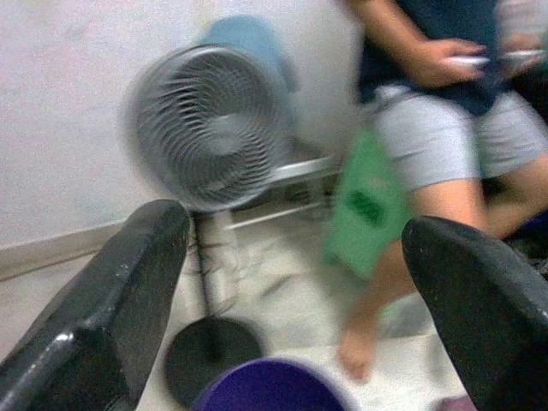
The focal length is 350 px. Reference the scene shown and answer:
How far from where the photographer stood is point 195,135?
0.519 m

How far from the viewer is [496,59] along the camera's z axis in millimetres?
830

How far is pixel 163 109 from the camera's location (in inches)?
18.91

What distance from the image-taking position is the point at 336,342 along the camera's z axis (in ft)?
3.211

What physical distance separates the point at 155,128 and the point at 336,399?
519 millimetres

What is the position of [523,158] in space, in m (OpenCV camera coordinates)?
(0.649, -0.121, 0.906)

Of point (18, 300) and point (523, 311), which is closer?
point (523, 311)

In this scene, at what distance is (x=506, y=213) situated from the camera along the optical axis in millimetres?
994

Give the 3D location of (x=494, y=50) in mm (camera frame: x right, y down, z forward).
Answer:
(516, -363, 817)

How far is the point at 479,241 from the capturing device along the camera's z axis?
77mm

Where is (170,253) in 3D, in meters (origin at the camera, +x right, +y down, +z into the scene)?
(-0.026, 0.012, 0.086)

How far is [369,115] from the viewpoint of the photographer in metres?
0.874

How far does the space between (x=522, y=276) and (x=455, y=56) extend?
80.6 cm

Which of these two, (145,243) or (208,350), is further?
(208,350)

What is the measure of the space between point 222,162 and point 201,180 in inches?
1.70

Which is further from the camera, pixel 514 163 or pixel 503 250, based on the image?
pixel 514 163

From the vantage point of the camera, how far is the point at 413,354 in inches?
37.60

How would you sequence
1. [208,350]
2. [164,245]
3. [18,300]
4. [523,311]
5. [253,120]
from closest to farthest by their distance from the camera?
[523,311] → [164,245] → [253,120] → [208,350] → [18,300]

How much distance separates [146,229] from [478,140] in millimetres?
1031

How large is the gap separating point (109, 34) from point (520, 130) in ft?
3.870

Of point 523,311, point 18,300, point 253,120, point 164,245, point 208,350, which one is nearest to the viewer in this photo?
point 523,311

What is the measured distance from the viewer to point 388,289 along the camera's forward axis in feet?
2.729

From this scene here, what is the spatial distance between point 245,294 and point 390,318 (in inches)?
17.67
